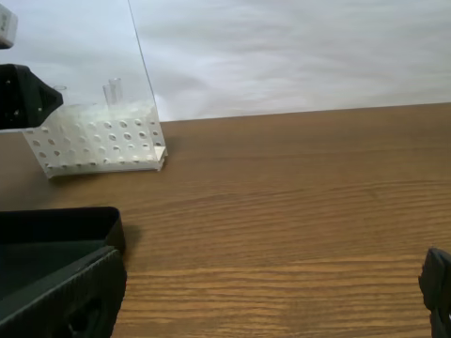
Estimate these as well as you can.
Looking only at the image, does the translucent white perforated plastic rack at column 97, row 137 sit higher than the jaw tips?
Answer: yes
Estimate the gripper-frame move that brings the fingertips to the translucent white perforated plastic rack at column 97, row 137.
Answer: 260 millimeters to the left, 93 millimeters down and 337 millimeters forward
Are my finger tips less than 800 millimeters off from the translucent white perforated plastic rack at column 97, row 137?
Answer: yes
